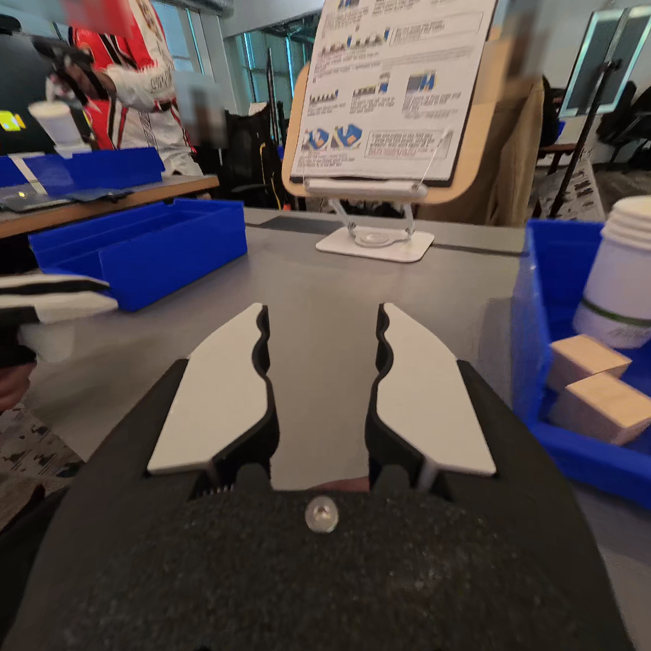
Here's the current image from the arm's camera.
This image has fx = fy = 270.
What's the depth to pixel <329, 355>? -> 12.3 in
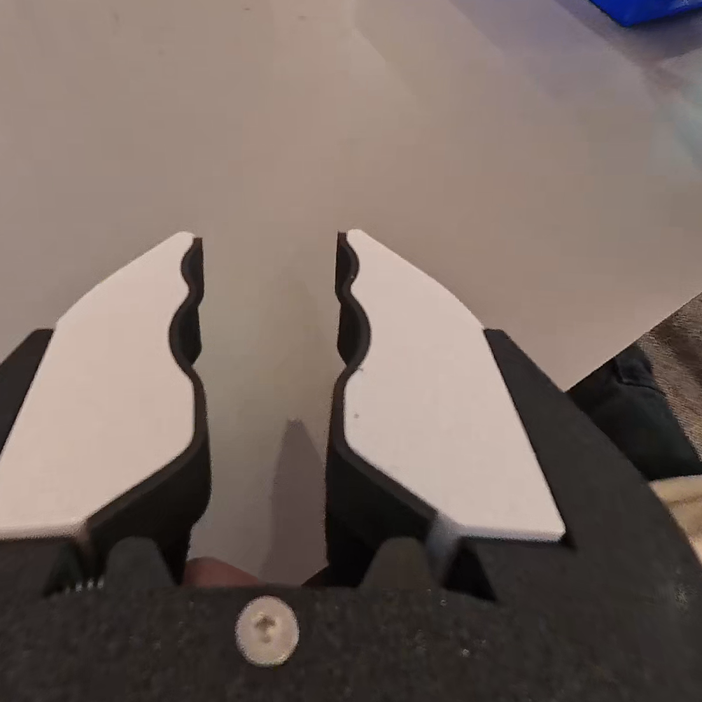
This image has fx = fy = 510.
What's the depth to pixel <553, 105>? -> 12.2 in
